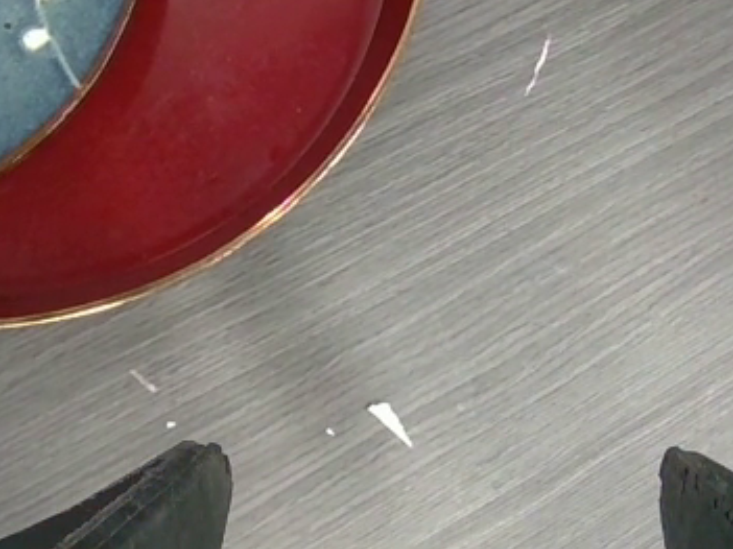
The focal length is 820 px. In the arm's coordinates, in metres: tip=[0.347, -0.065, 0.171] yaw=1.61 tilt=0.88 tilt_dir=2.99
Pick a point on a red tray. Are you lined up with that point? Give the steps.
Red tray: pixel (270, 126)
Going straight down, the gripper lands at: (347, 401)
Error right in the image ≈ -0.028 m
Error up in the image ≈ 0.096 m
Image right, in the arm's axes = (cos(yaw), sin(yaw)) = (cos(1.61), sin(1.61)) = (-0.039, 0.999)
Image up, in the arm's axes = (-sin(yaw), cos(yaw)) = (-0.999, -0.039)
Move = error right * image right + error up * image up = -0.028 * (-0.039, 0.999) + 0.096 * (-0.999, -0.039) = (-0.095, -0.032) m
New position = tip + move = (0.347, -0.065) + (-0.095, -0.032) = (0.252, -0.097) m
Distance to move = sqrt((-0.095)^2 + (-0.032)^2) = 0.100 m
Lined up (within 0.02 m)? 0.100 >= 0.02, so no
